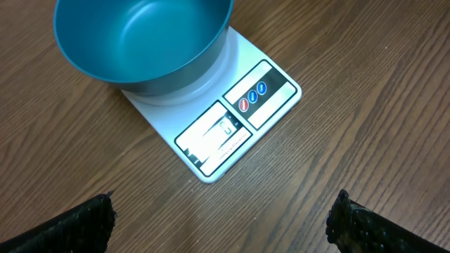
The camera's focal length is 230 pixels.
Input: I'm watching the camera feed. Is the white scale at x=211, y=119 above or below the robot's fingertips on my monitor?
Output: above
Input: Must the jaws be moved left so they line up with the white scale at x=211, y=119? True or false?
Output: true
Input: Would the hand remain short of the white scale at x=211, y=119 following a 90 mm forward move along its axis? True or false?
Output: true
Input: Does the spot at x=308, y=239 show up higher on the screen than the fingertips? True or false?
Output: false
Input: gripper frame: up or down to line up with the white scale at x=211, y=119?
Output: down
